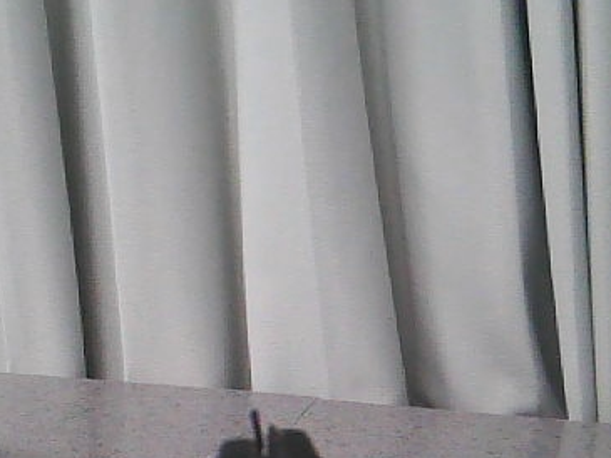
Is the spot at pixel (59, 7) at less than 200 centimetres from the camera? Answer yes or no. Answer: yes
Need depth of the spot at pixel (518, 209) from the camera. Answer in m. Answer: 0.632 metres
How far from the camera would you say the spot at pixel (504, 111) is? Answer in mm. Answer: 623 millimetres
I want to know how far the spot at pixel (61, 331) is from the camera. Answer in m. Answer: 0.726 metres
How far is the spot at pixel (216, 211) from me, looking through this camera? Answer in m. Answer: 0.699 metres
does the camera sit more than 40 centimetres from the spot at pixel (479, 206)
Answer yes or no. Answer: yes
